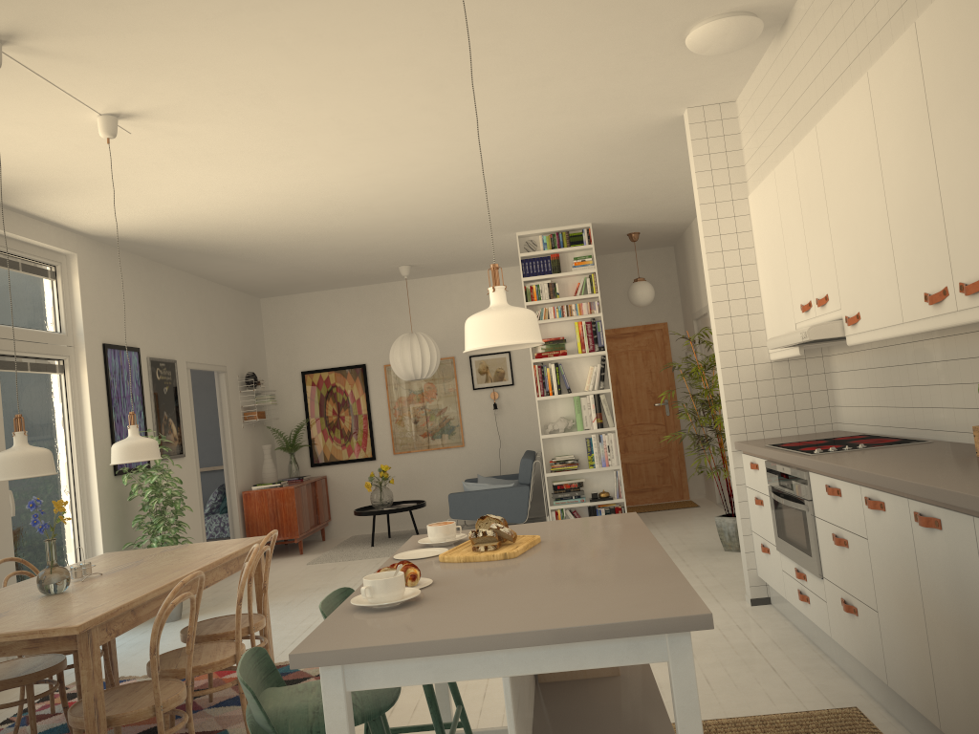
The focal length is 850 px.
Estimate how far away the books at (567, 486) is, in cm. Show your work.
Endpoints: (553, 488), (583, 484)
Real span ≈ 28.7 cm
Apparent span = √((583 − 553)² + (488 − 484)²) = 30 px
Distance = focal length × real span ÷ apparent span = 850 × 28.7 ÷ 30 = 813.2 cm
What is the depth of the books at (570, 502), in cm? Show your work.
Endpoints: (553, 502), (585, 500)
Real span ≈ 30.2 cm
Apparent span = √((585 − 553)² + (502 − 500)²) = 32 px
Distance = focal length × real span ÷ apparent span = 850 × 30.2 ÷ 32 = 802.2 cm
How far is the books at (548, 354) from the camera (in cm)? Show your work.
Endpoints: (533, 356), (567, 352)
Real span ≈ 32.1 cm
Apparent span = √((567 − 533)² + (356 − 352)²) = 34 px
Distance = focal length × real span ÷ apparent span = 850 × 32.1 ÷ 34 = 802.5 cm
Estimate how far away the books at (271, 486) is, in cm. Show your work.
Endpoints: (251, 488), (287, 483)
Real span ≈ 38.3 cm
Apparent span = √((287 − 251)² + (488 − 483)²) = 36 px
Distance = focal length × real span ÷ apparent span = 850 × 38.3 ÷ 36 = 904.3 cm
